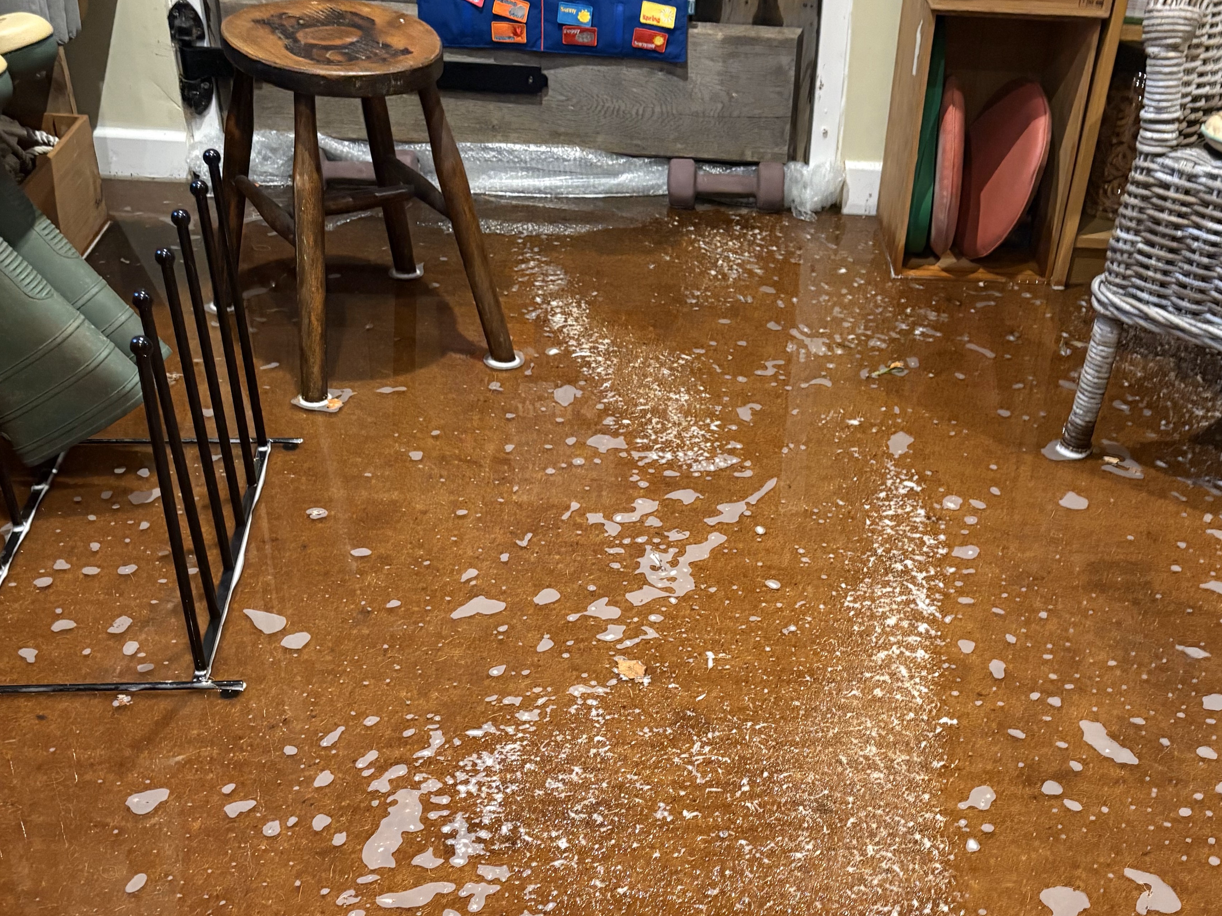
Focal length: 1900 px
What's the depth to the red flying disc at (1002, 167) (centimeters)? Approx. 250.6 cm
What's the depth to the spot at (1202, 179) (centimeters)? Approx. 195.6 cm
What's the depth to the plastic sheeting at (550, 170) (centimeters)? Approx. 264.7 cm
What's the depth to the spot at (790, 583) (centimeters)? Approx. 191.7 cm
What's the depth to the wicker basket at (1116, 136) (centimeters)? Approx. 251.4 cm
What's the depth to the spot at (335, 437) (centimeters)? Approx. 206.2 cm
